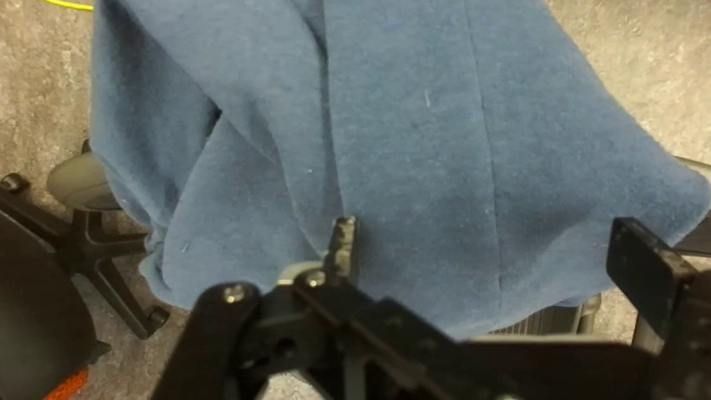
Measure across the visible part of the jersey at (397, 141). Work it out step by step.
Actual size: about 23.5 cm
Edge pixels: (92, 141), (656, 141)
Size in the image = 656 - 92 = 564 px
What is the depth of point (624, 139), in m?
0.16
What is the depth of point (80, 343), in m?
0.88
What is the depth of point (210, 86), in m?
0.16
